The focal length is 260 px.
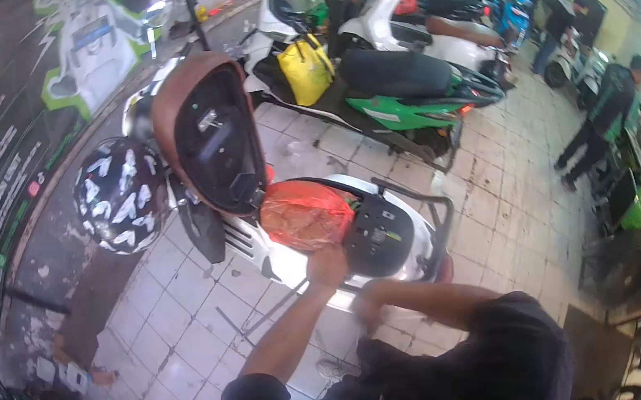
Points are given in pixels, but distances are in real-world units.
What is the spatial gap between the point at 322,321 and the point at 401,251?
3.042 feet

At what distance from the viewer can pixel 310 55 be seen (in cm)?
141.0

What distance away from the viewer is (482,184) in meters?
1.741

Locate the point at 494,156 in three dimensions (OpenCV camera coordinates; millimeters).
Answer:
(1636, -397, 1953)

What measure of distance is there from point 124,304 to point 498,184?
3.106 m

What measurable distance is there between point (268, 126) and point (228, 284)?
4.033ft

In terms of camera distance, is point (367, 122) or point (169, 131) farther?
point (367, 122)

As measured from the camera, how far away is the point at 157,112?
0.470 meters

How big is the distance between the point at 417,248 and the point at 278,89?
4.719 ft

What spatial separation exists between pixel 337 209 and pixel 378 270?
23.4 centimetres

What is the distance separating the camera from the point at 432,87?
1.162 metres

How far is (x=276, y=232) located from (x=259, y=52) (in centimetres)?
116.5

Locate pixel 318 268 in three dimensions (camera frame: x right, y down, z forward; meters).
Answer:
(-0.005, 0.147, 0.533)

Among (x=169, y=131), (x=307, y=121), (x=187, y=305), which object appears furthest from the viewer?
(x=307, y=121)

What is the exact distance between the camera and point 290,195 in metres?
0.845

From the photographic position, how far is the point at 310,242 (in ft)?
2.529

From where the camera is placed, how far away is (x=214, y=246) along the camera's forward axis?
1.027 m

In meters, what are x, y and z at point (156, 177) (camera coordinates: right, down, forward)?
(-0.368, -0.046, 0.483)

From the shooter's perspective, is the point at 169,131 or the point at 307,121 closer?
the point at 169,131

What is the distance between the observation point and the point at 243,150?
85.6 cm

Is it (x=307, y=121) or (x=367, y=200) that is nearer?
(x=367, y=200)

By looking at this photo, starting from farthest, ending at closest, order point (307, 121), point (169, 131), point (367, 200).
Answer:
point (307, 121) → point (367, 200) → point (169, 131)

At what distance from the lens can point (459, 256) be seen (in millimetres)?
1436
